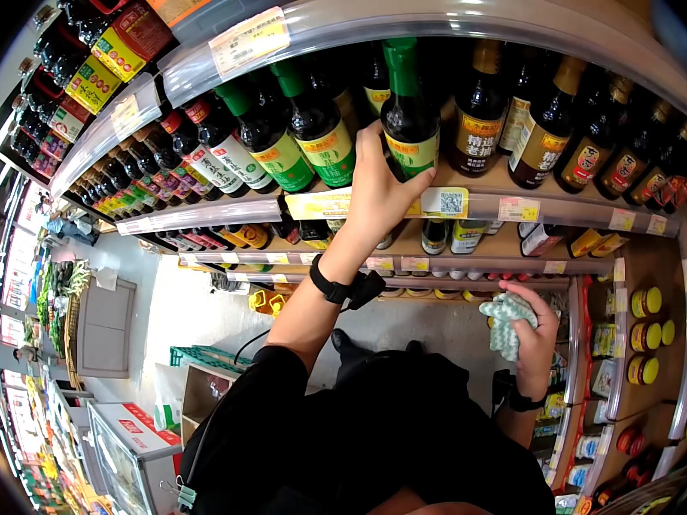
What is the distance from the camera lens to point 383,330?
1564 mm

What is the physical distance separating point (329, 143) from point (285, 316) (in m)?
0.263

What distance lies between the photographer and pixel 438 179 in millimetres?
383

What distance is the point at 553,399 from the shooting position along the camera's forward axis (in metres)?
0.927

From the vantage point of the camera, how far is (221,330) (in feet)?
6.061

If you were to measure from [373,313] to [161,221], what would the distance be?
128.4 centimetres

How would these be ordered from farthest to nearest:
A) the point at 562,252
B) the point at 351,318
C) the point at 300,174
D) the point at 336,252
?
the point at 351,318
the point at 562,252
the point at 300,174
the point at 336,252

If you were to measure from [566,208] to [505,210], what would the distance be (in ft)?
0.664

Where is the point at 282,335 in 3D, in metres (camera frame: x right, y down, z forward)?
(-0.097, 0.122, 0.397)

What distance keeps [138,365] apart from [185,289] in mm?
1163

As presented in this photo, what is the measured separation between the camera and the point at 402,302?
156.0 cm

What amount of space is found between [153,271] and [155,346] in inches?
33.21

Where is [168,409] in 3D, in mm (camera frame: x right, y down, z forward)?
(-907, 763, 959)

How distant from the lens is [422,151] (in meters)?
0.275

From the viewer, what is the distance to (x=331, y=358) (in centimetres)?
155.8

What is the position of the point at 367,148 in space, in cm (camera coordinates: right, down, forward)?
(2.7, -12.9, 29.4)

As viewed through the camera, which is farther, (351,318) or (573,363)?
(351,318)

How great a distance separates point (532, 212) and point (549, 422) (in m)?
1.366

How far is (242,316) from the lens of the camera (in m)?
1.862

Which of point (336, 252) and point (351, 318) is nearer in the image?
point (336, 252)

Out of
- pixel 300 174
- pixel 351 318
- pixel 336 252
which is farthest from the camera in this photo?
pixel 351 318

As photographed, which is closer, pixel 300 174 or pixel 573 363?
pixel 300 174

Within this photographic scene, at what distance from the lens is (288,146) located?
1.092ft
